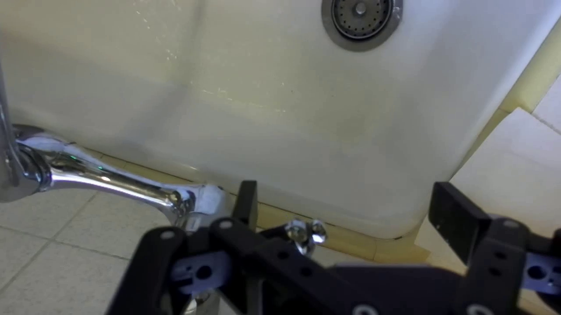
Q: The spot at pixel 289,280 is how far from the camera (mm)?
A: 81 mm
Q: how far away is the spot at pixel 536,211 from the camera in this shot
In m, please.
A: 0.370 m
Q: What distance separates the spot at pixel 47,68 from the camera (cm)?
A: 40.3 cm
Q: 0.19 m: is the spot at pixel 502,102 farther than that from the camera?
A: yes
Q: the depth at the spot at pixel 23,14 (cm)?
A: 42.3 cm
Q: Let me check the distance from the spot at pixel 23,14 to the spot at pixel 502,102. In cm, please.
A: 59.2 cm
